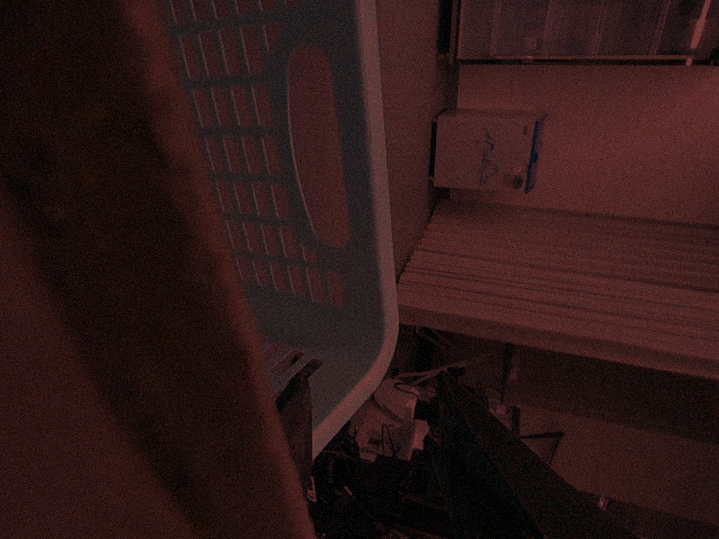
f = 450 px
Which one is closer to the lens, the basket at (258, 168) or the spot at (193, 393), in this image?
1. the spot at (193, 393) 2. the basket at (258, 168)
1
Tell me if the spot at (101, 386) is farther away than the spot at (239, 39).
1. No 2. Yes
1
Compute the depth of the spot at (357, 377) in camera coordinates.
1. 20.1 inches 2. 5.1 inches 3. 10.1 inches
3
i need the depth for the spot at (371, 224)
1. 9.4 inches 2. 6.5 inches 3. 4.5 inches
1
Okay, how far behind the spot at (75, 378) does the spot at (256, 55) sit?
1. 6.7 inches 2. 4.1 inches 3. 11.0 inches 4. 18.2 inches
1
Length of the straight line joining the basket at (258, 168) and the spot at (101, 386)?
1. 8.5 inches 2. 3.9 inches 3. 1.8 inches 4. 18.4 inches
1
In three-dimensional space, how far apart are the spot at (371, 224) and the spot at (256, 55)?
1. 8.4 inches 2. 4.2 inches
2
